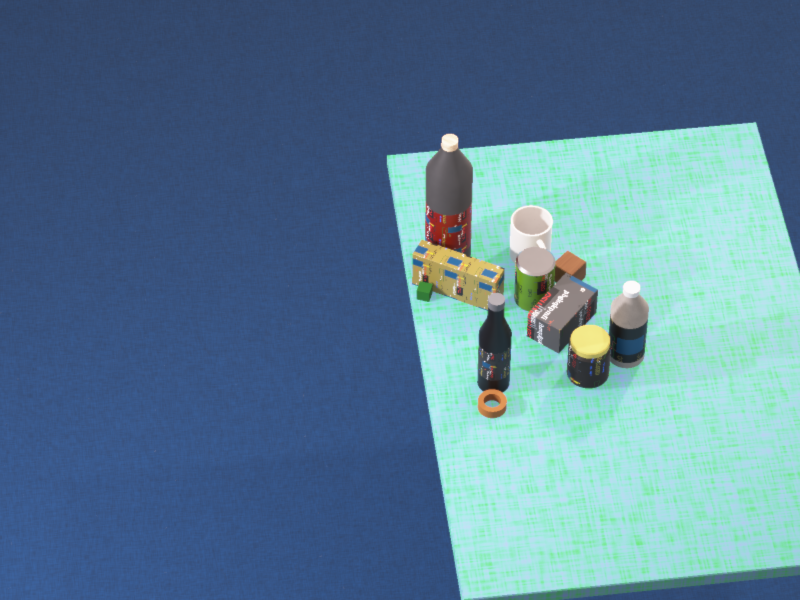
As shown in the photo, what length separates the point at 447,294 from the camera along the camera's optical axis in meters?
5.521

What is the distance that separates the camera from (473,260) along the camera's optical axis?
5471 millimetres

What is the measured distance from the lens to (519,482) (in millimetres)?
5233

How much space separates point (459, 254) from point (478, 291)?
78 mm

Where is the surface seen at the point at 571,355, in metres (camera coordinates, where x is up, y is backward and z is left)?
(-0.101, -5.330, -0.313)

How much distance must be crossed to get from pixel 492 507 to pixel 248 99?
80.60 inches

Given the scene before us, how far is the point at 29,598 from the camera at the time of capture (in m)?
6.017

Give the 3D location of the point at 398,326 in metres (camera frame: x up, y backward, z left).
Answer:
(-0.059, -6.508, 0.003)

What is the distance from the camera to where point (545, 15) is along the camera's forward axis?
7.178m

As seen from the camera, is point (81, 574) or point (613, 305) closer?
point (613, 305)

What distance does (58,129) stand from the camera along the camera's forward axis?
6916mm

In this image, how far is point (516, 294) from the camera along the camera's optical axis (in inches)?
216.14

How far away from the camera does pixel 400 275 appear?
21.684 feet

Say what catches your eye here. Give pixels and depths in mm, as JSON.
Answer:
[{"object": "box", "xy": [456, 274], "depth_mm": 5467}, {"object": "bottle", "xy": [628, 327], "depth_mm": 5324}]

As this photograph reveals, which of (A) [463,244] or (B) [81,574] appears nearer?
(A) [463,244]

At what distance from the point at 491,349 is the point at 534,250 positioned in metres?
0.271

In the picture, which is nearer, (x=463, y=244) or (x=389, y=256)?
(x=463, y=244)

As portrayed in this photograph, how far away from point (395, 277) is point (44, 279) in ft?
2.600
